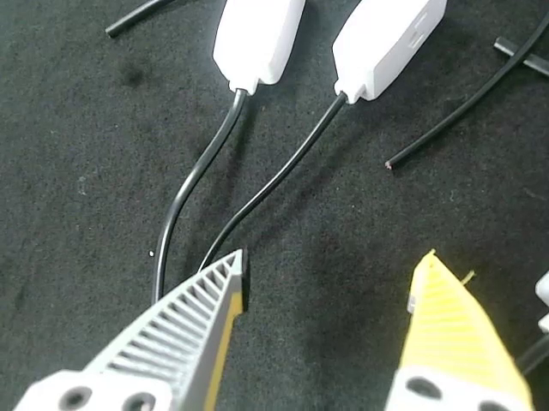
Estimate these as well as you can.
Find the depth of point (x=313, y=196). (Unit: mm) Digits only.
160
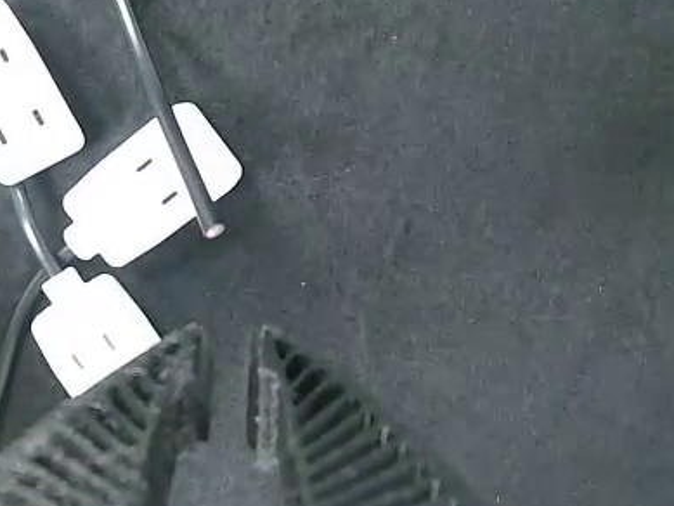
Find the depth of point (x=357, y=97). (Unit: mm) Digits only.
244
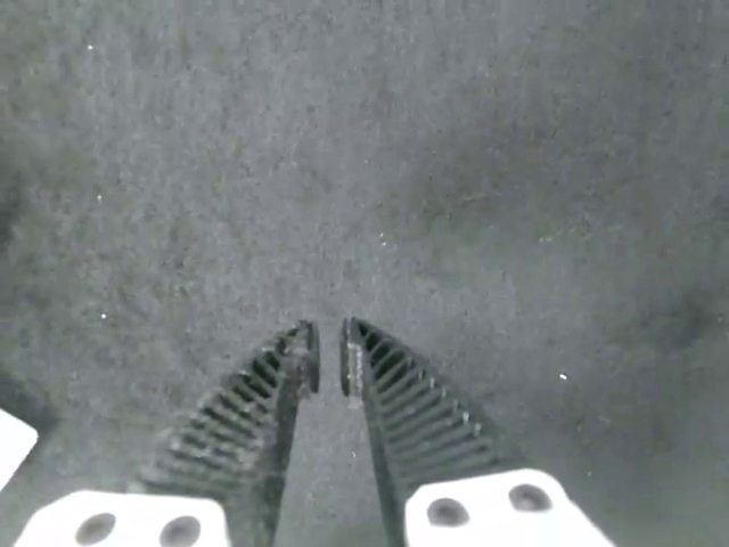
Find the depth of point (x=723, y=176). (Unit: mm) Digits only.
160
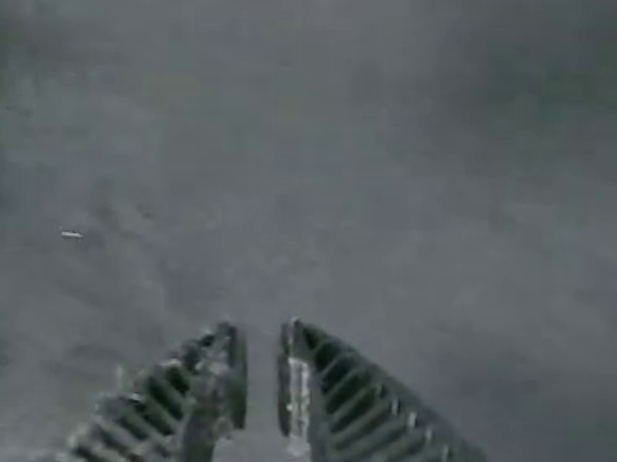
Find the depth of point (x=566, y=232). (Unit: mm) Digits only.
189
